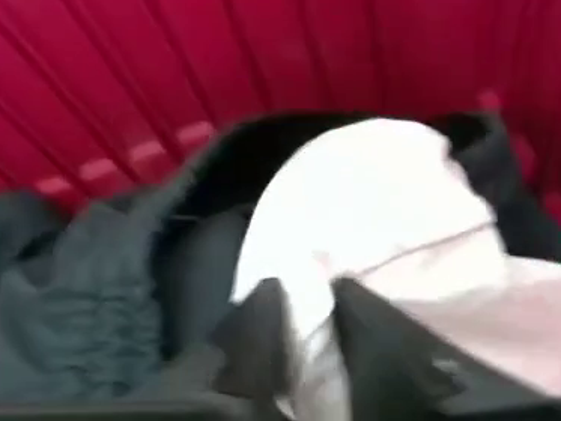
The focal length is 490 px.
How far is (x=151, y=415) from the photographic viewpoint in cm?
3.4

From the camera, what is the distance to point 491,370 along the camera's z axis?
6.5 centimetres

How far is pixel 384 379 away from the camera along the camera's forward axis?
6.6 centimetres

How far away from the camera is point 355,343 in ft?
0.255

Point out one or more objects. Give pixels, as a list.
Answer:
- white garment (408, 229)

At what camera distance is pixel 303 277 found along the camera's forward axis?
0.343ft

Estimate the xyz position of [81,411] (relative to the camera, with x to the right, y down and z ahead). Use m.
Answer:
(-0.014, 0.015, 0.034)

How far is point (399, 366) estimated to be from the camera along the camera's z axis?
0.227 feet

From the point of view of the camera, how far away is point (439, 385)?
0.062m

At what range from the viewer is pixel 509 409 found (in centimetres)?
3.9
